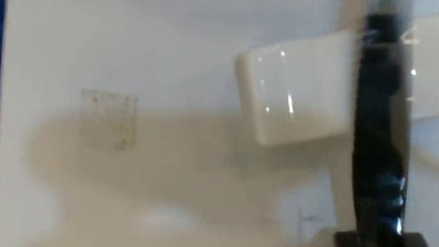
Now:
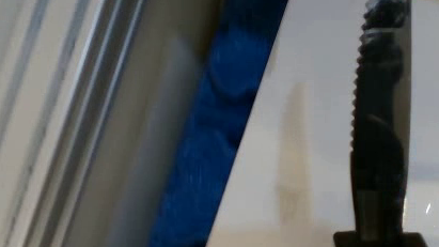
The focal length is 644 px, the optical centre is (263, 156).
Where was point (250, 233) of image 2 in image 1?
[67, 189]
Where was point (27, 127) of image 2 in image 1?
out of view
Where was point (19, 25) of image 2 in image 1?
out of view
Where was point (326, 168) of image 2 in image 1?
[175, 45]
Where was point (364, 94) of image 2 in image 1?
moved
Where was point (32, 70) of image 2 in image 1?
out of view
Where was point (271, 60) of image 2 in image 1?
out of view
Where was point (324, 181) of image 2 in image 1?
[176, 69]
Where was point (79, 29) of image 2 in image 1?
out of view
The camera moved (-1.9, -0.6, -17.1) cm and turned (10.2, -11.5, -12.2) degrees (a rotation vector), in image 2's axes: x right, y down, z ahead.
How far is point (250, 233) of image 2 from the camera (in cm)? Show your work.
Same point in image 1: (67, 189)
Lens distortion: small
Corrected for the turn = (67, 189) rotated by (-10.2, 11.5, 12.2) degrees = (184, 274)
Disparity in x = 184 - 250 = -66 px
Pixels from centre = 184 - 263 = -79 px
Depth = (focal length × move right - pixels from centre × move ahead) / disparity = (644 × (-1.9) - (-79) × (-17.1)) / (-66) = (-1223.6 - 1350.9) / (-66) = -2574.5 / (-66) = 39.0 cm
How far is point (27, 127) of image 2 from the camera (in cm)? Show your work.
Same point in image 1: out of view, so can't triangulate
Depth by eye ≈ 44.8 cm
